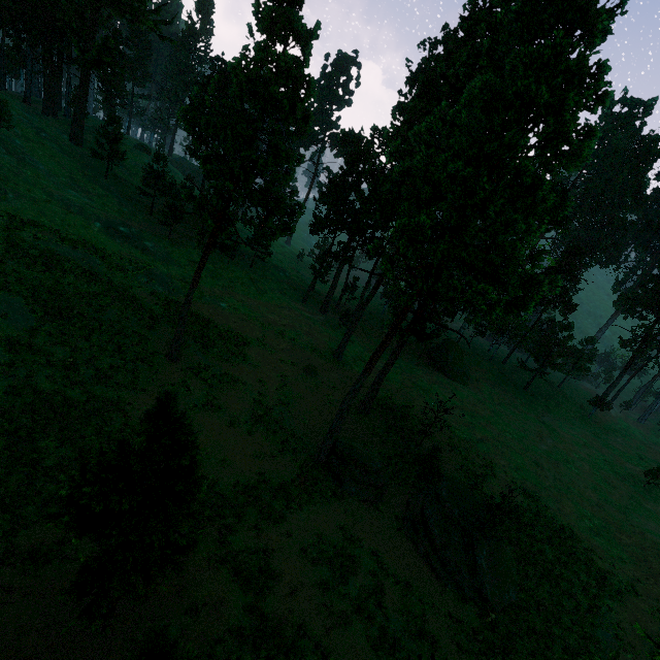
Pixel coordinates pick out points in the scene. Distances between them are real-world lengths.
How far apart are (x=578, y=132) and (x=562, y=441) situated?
152 feet

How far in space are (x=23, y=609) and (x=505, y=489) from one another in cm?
3344

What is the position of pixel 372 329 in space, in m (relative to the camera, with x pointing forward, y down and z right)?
(59.06, -0.09, 7.66)

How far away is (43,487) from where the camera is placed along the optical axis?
1452 cm

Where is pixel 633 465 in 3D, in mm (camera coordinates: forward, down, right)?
(48875, 20085, 44980)

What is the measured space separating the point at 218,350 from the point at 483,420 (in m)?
34.2

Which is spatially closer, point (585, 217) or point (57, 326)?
point (57, 326)

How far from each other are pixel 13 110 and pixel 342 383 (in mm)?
56325

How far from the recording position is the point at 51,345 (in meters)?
20.2

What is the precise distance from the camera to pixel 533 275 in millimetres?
16875

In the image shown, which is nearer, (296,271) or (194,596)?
(194,596)

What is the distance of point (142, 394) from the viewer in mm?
21891

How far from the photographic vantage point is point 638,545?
98.1 ft

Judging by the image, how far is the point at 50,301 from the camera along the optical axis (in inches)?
887

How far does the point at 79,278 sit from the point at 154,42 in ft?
279

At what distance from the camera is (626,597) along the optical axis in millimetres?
24047

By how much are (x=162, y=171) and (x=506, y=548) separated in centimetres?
5594

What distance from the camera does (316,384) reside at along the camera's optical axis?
33.6 metres

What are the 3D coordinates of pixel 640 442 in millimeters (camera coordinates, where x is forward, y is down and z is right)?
(58438, 19997, 55059)

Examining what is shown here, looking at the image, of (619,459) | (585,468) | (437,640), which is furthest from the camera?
(619,459)

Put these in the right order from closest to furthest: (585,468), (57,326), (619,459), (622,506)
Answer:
(57,326) < (622,506) < (585,468) < (619,459)

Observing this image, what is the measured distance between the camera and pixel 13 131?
133 feet

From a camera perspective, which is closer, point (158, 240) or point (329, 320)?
point (158, 240)
